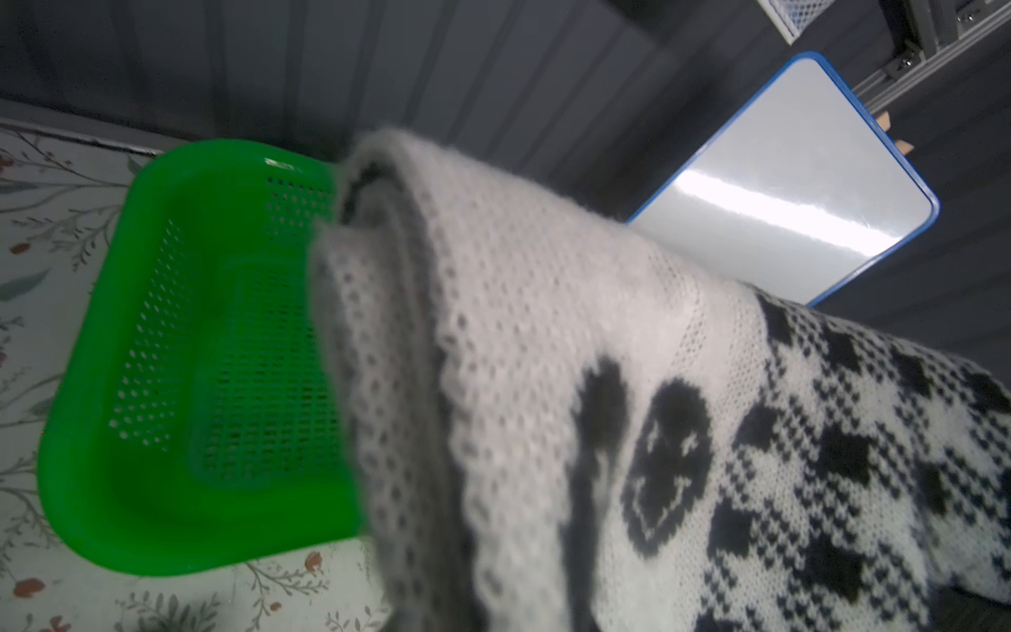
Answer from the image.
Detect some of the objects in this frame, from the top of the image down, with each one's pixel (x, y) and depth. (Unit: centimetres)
1. whiteboard with blue frame: [801, 191]; 36.2 cm
2. green plastic basket: [192, 425]; 25.4 cm

